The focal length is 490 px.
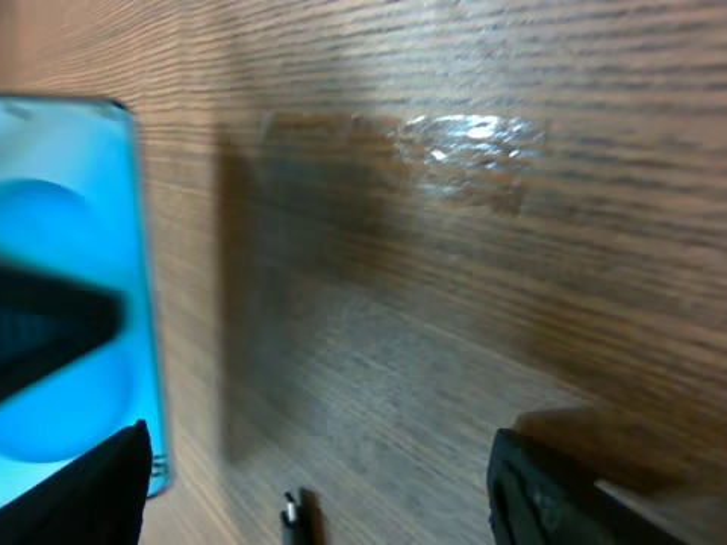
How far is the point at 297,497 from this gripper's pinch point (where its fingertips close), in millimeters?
69

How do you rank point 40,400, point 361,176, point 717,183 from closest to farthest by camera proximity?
point 717,183, point 361,176, point 40,400

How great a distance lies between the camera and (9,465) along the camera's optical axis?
149 mm

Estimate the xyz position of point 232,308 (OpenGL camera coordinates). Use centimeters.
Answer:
(-4.6, -1.3, -17.1)

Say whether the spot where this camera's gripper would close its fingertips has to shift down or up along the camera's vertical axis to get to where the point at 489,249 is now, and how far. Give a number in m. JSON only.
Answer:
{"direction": "up", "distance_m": 0.039}

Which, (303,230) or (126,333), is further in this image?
(126,333)

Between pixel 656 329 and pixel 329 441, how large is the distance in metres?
0.090

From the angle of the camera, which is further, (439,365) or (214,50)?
(214,50)

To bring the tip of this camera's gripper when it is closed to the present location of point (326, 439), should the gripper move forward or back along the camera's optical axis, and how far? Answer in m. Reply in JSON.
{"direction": "forward", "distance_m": 0.044}

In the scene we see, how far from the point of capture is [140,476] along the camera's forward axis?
87mm

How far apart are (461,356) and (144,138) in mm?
181

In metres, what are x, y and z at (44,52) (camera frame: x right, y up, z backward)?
(-0.235, 0.163, -0.340)

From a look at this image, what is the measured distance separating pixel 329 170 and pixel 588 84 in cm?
6.5

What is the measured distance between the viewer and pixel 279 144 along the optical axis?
142 millimetres

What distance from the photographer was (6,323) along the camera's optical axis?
0.432 ft

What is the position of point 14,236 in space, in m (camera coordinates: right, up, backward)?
(-0.105, 0.011, -0.139)

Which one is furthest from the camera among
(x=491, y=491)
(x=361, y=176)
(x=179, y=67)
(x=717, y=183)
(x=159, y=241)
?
(x=159, y=241)

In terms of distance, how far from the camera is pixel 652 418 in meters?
0.079

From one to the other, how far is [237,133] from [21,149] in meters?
0.064

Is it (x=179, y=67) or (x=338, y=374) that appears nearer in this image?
(x=338, y=374)

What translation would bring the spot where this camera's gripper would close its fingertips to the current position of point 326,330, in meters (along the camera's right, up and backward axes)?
(-0.002, 0.019, -0.039)

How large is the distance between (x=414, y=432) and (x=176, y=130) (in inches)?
5.85

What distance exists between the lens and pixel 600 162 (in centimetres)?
8.1

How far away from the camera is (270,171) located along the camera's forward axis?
14.6 centimetres

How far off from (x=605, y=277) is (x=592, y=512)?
3.6cm

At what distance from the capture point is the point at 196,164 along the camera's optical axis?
0.180 meters

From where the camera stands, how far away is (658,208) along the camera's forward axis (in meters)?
0.076
